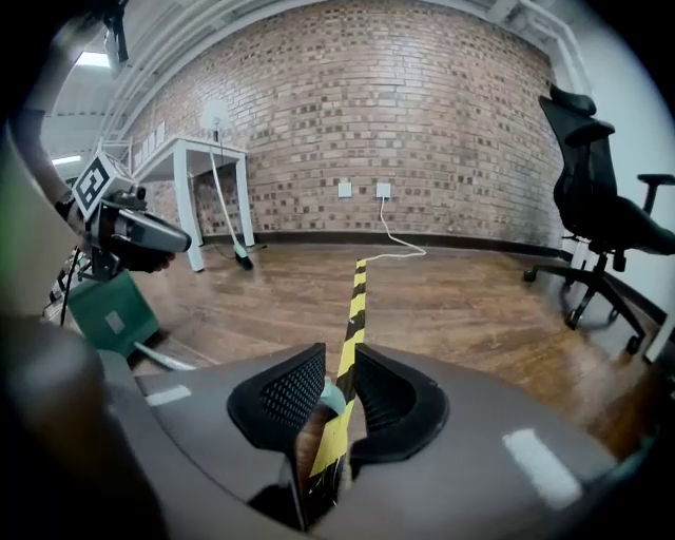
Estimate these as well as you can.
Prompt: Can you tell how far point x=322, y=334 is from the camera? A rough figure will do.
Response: The depth is 37 centimetres.

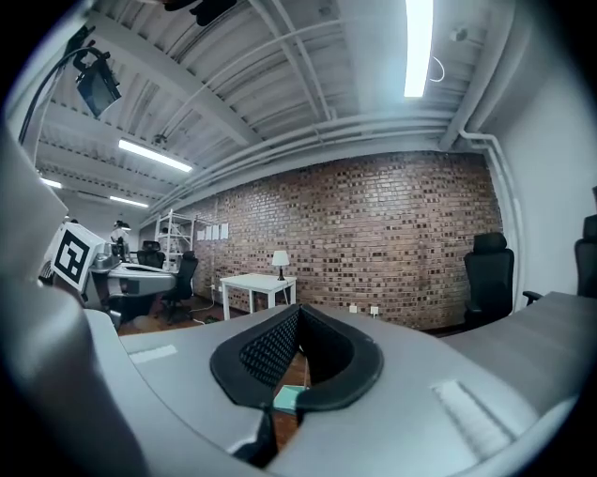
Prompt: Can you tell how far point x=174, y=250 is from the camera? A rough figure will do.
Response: The depth is 278 centimetres.

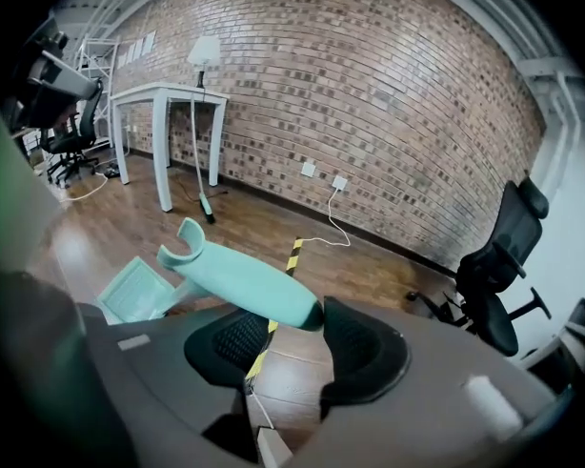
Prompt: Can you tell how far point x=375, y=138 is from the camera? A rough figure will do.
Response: The depth is 76 centimetres.

